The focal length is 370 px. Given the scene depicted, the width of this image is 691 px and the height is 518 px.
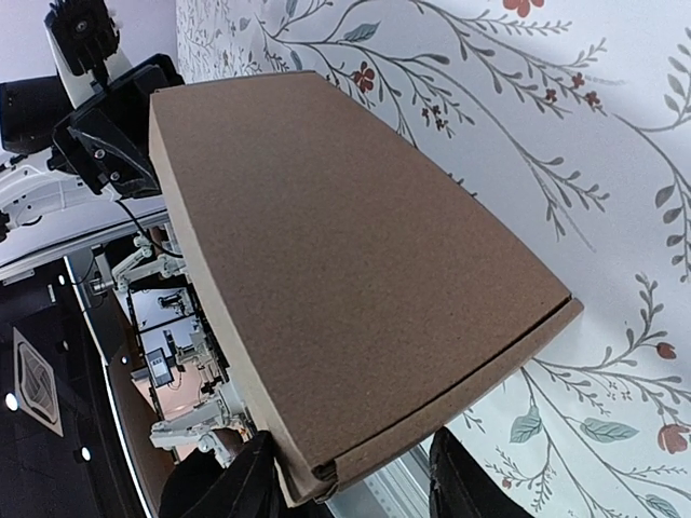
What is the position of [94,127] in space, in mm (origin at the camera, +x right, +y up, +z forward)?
(-156, 80, 181)

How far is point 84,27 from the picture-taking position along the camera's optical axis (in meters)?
0.146

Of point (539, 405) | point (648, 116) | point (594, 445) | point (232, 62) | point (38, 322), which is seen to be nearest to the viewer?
point (648, 116)

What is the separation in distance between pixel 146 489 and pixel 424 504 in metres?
4.687

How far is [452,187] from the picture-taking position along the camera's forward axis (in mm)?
129

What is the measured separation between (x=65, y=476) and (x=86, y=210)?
3.889 m

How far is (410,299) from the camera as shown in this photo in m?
0.093

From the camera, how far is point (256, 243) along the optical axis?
100mm

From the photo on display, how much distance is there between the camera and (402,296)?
0.306ft

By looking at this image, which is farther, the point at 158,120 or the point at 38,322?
the point at 38,322

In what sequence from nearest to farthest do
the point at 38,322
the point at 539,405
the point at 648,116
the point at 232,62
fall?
the point at 648,116, the point at 539,405, the point at 232,62, the point at 38,322

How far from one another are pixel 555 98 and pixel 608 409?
102 millimetres

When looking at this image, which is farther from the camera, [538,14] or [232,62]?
[232,62]

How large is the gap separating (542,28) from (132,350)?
4374 mm

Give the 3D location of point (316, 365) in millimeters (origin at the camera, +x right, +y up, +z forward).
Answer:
(-7, -24, 78)

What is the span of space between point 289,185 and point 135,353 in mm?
4272

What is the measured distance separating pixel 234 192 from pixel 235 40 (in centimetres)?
25.8

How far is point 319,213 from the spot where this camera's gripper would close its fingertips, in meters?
0.069

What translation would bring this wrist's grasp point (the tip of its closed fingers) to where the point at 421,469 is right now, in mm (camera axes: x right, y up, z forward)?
(55, -108, 149)

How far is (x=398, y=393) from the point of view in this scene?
0.253 ft

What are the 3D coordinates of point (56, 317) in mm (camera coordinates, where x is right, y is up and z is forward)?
(-3686, -775, 3627)

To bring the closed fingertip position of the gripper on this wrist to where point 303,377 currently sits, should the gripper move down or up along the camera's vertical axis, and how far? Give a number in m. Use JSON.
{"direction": "up", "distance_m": 0.027}

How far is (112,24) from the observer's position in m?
0.164

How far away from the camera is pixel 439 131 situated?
0.131m

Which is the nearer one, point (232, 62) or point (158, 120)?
point (158, 120)

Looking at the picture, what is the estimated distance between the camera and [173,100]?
0.490 feet

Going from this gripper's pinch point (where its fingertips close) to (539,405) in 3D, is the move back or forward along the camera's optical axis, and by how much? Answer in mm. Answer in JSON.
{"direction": "forward", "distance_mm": 31}
